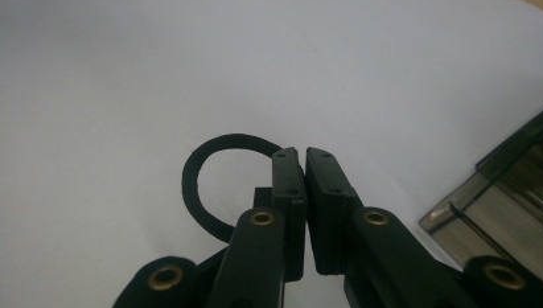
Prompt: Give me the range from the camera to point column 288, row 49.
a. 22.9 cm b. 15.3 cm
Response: a

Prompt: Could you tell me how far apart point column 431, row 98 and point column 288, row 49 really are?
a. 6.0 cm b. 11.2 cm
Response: b

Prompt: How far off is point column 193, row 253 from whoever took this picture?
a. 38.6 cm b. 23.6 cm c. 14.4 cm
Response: c

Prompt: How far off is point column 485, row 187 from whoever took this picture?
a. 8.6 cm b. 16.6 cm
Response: b

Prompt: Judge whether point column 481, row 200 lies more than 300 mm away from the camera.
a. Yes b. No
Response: b

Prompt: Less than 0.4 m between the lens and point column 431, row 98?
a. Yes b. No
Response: a

